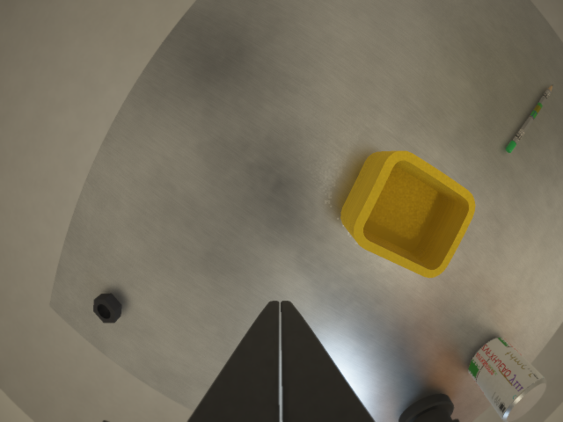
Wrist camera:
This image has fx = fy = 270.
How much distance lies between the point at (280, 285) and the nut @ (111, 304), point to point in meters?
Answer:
~0.198 m
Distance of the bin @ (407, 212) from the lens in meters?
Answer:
~0.243 m
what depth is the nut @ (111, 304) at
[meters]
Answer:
~0.261 m
